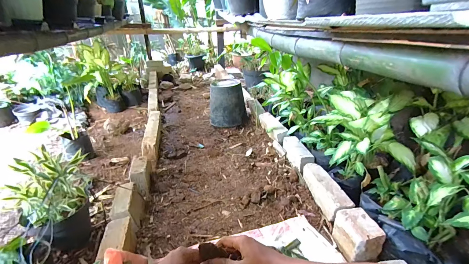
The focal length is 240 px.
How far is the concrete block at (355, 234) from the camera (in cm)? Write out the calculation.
Opposite edges: (331, 234), (385, 234)
Real size ~ 19.1 cm
Apparent size = 385 - 331 = 54 px
Distance from the camera = focal length * real size / apparent size = 240 * 19.1 / 54 = 84.9 cm
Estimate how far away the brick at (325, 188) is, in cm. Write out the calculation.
Opposite edges: (305, 164), (340, 209)
Real size ~ 25.2 cm
Apparent size = sqrt((340 - 305)**2 + (209 - 164)**2) = 57 px
Distance from the camera = focal length * real size / apparent size = 240 * 25.2 / 57 = 106.1 cm
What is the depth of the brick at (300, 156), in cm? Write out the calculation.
Opposite edges: (284, 137), (307, 163)
Real size ~ 19.5 cm
Apparent size = sqrt((307 - 284)**2 + (163 - 137)**2) = 35 px
Distance from the camera = focal length * real size / apparent size = 240 * 19.5 / 35 = 133.7 cm
